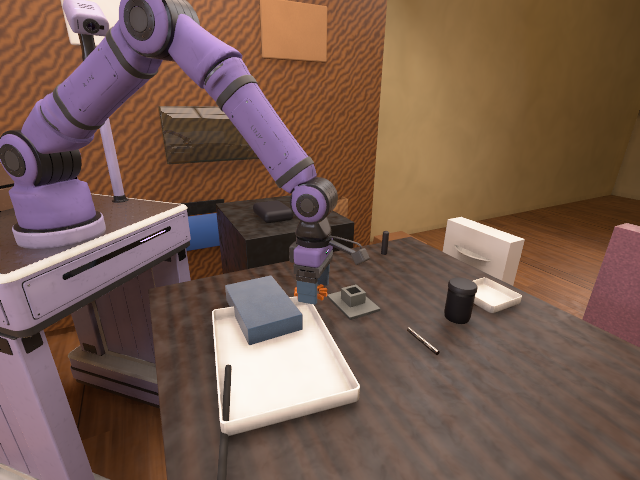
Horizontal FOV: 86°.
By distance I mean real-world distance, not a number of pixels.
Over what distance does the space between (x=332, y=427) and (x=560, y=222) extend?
14.655 ft

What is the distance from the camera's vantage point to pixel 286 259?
133.1 centimetres

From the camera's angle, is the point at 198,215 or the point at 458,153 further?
the point at 458,153

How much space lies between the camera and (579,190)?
4877 mm

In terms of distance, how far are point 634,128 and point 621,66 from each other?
44.48 inches

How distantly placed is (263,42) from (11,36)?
1.14 metres

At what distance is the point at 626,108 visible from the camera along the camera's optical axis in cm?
471.9

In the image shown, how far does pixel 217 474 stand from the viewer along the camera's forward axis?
0.53m

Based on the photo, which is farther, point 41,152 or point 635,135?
point 635,135

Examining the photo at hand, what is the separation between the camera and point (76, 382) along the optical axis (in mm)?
1670

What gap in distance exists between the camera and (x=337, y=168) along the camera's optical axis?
96.81 inches

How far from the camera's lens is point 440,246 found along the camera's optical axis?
3319 millimetres

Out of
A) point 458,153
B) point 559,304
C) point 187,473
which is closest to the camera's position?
point 187,473

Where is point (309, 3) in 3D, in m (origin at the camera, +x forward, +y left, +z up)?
(2.002, 0.061, 1.378)

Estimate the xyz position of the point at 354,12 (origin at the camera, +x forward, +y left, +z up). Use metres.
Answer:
(2.140, -0.215, 1.417)

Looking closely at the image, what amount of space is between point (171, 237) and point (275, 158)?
2.152 feet

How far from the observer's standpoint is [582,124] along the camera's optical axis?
4374 mm

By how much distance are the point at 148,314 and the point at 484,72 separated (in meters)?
3.58

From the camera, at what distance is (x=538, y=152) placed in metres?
4.15

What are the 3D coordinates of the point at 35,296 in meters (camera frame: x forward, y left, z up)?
(0.733, 0.607, -0.121)

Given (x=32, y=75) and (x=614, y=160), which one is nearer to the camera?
(x=32, y=75)

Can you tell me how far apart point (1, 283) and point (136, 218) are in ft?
1.26

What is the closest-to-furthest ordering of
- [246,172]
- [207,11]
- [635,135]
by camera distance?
[207,11]
[246,172]
[635,135]
